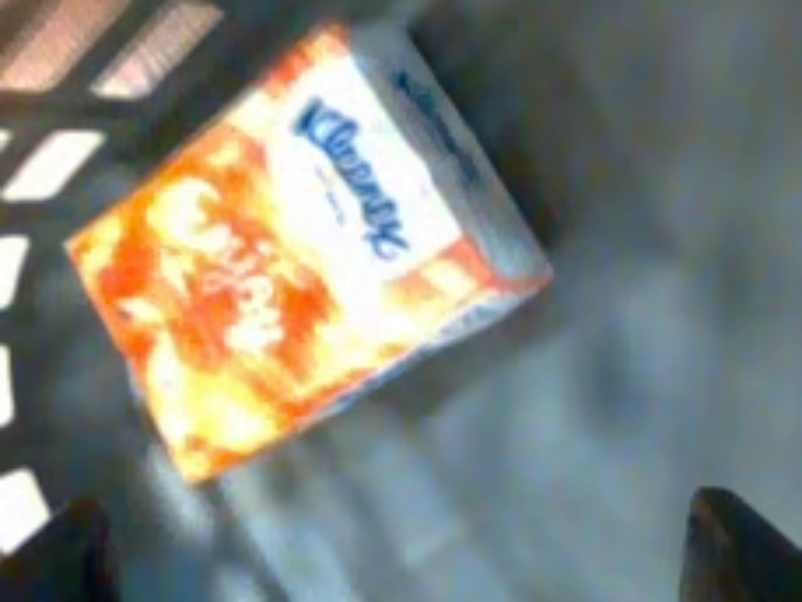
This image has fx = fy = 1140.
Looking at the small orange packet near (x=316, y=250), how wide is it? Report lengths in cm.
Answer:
5.1 cm
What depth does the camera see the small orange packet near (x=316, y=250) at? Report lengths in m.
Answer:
0.188 m
